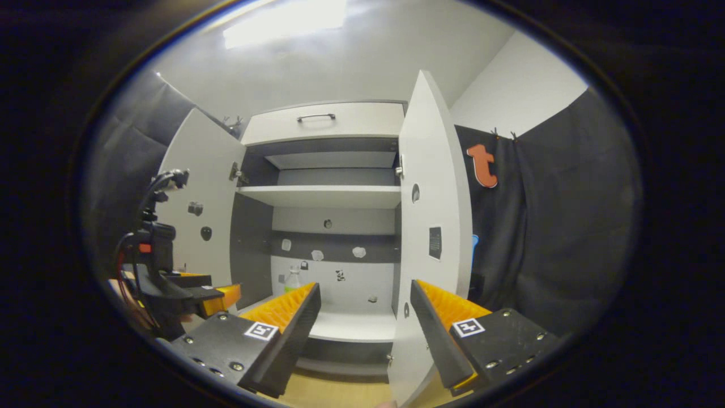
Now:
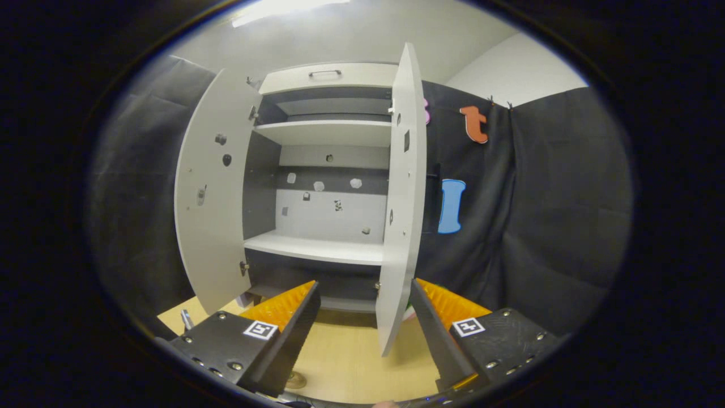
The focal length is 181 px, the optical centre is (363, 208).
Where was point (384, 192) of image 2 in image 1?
[392, 260]
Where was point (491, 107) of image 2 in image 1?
[496, 142]
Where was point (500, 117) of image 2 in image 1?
[507, 152]
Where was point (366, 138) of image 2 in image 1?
[369, 202]
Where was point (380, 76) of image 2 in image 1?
[382, 122]
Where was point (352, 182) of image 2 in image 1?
[355, 251]
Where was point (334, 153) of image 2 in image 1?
[332, 218]
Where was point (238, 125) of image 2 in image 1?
[216, 189]
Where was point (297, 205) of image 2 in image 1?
[295, 273]
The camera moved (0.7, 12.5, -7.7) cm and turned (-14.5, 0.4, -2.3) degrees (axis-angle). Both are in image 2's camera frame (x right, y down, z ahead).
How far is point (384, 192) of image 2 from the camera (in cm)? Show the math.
In image 1: (392, 260)
Lens distortion: too large to triangulate
Depth by eye ≈ 73.4 cm
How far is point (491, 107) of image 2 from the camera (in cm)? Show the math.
In image 1: (496, 142)
Lens distortion: too large to triangulate
Depth by eye ≈ 76.5 cm
